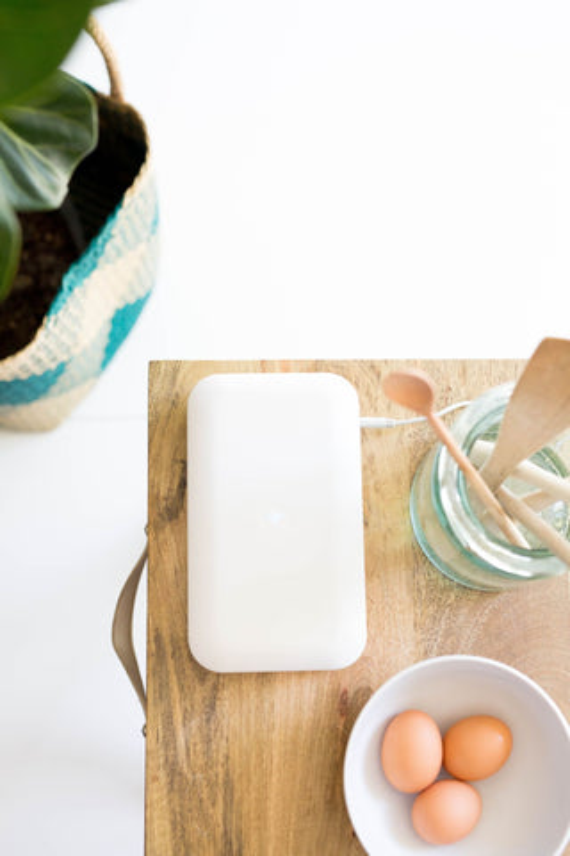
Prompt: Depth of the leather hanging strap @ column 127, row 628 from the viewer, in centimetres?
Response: 117.4 centimetres

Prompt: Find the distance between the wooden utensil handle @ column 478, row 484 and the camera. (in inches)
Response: 34.8 inches

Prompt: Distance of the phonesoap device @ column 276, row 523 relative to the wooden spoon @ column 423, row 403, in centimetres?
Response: 15.4 centimetres

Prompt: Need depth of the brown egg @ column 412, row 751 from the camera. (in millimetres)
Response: 943 millimetres

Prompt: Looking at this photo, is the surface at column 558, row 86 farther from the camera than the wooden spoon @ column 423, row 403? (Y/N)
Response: Y

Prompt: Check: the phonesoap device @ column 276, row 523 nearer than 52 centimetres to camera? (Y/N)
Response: N

